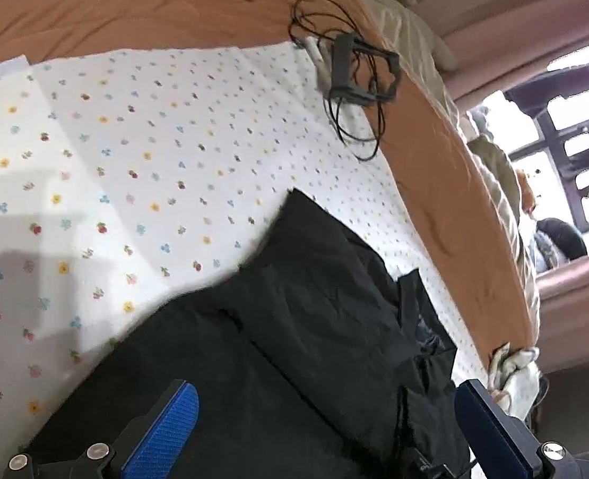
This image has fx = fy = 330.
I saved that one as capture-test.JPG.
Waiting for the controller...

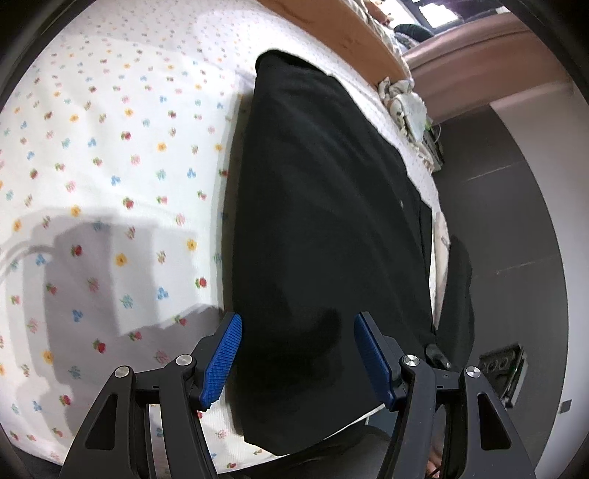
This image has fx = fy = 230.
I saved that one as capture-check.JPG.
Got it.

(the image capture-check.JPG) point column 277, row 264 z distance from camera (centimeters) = 12
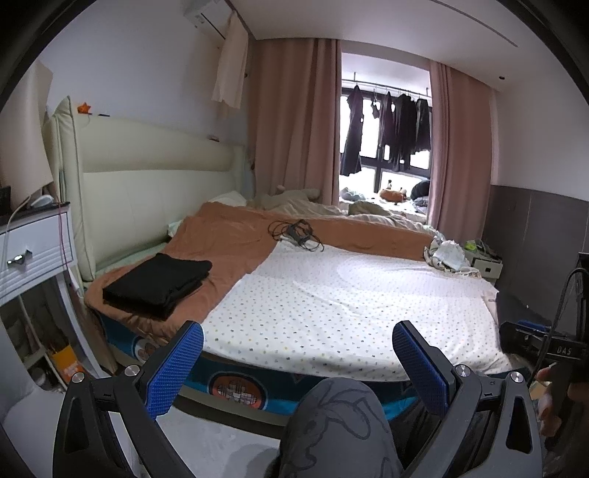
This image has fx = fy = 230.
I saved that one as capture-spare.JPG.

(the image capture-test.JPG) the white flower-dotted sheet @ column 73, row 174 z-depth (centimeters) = 17
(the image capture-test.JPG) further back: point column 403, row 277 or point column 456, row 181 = point column 456, row 181
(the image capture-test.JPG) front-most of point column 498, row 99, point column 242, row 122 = point column 242, row 122
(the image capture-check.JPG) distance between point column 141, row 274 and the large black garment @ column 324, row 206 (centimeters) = 12
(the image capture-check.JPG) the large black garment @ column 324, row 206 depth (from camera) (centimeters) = 14
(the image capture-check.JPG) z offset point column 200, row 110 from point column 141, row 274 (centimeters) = 4
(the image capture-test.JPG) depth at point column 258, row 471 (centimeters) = 18
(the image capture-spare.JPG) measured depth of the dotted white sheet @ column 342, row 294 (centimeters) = 70
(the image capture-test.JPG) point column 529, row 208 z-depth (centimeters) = 174
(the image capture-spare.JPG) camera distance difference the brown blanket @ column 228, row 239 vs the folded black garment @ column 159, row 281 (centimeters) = 50
